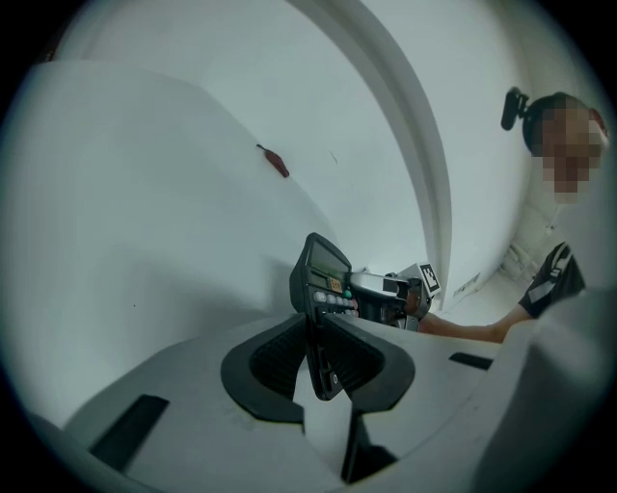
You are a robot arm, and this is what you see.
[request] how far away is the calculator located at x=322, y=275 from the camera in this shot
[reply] about 0.152 meters
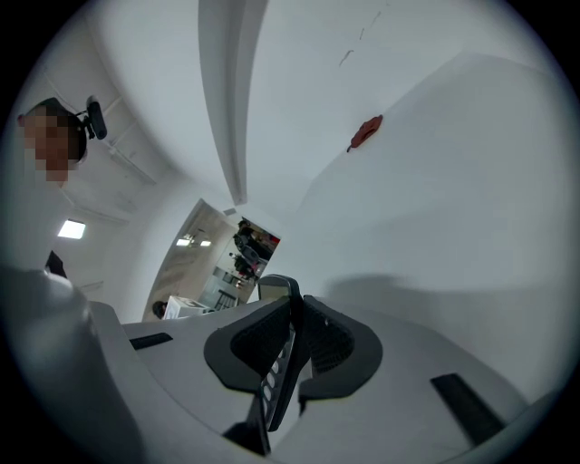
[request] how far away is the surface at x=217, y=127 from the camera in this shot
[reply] about 0.588 meters
